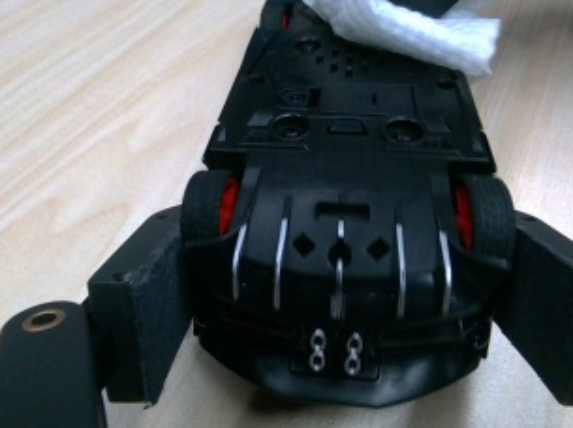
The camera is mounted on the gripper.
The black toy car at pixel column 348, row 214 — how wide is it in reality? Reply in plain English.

The real-world width of the black toy car at pixel column 348, row 214 is close to 62 millimetres.

